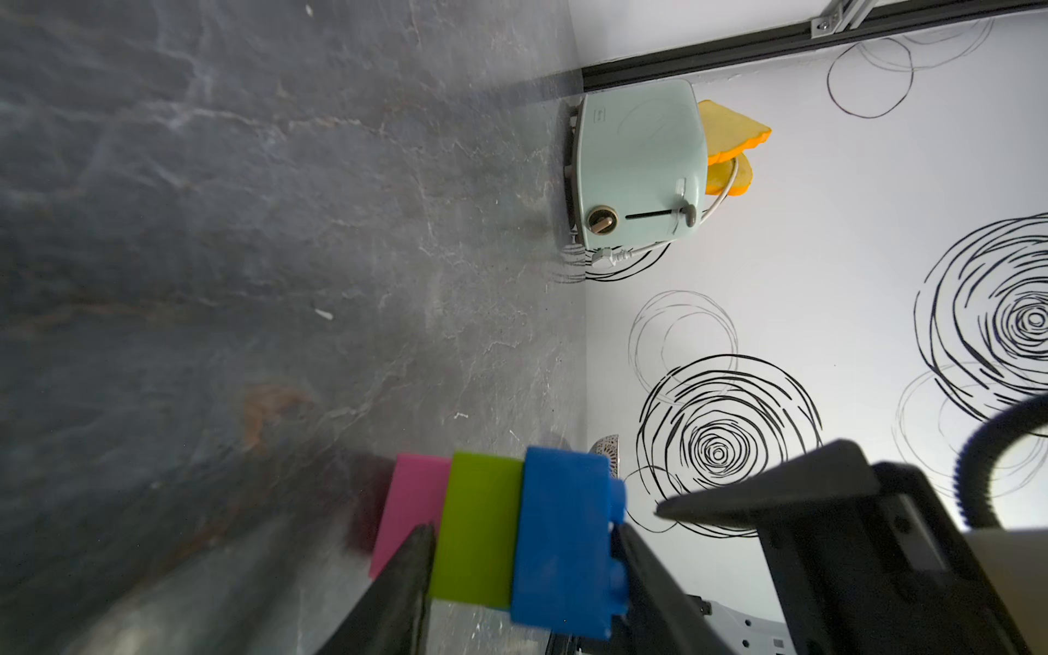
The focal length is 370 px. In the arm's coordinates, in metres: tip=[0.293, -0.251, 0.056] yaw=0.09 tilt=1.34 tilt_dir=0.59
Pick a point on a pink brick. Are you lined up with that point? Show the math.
Pink brick: at (412, 499)
Where the gripper would land if lowered vertically: (390, 519)
Gap right in the image: about 0.001 m
Gap up in the image: about 0.006 m
Image right, in the arm's axes = (cos(yaw), sin(yaw)) = (cos(0.09), sin(0.09)) = (0.996, 0.090)
Image up, in the arm's axes = (-sin(yaw), cos(yaw)) = (-0.090, 0.996)
Move = gap right * image right + gap up * image up = 0.001 * (0.996, 0.090) + 0.006 * (-0.090, 0.996) = (0.000, 0.006) m
Goal = tip + move = (0.293, -0.251) + (0.000, 0.006) = (0.293, -0.245) m
Length of the move = sqrt(0.000^2 + 0.006^2) = 0.006 m
Lined up (within 0.02 m)? 0.006 < 0.02, so yes
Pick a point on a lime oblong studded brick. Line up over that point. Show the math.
Lime oblong studded brick: at (486, 481)
Where the gripper would land if lowered vertically: (390, 519)
Gap right in the image: about -0.010 m (measured parallel to the ground, though from here the point appears right of the landing spot)
Gap up in the image: about 0.017 m
Image right, in the arm's axes = (cos(yaw), sin(yaw)) = (cos(0.09), sin(0.09)) = (0.996, 0.090)
Image up, in the arm's axes = (-sin(yaw), cos(yaw)) = (-0.090, 0.996)
Move = gap right * image right + gap up * image up = -0.010 * (0.996, 0.090) + 0.017 * (-0.090, 0.996) = (-0.011, 0.016) m
Goal = tip + move = (0.293, -0.251) + (-0.011, 0.016) = (0.282, -0.235) m
Length of the move = sqrt((-0.011)^2 + 0.016^2) = 0.019 m
Already lined up (within 0.02 m)? 0.019 < 0.02, so yes
